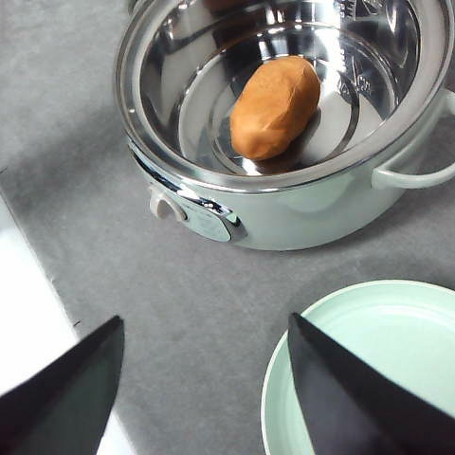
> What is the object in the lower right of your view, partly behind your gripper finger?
It is a pale green plate.
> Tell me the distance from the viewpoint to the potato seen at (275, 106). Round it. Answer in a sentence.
The potato seen at (275, 106) appears at a camera distance of 33 centimetres.
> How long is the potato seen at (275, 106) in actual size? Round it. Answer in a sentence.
Based on the photo, the length of the potato seen at (275, 106) is estimated at 9 centimetres.
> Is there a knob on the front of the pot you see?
Yes, there is.
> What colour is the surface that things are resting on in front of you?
Grey
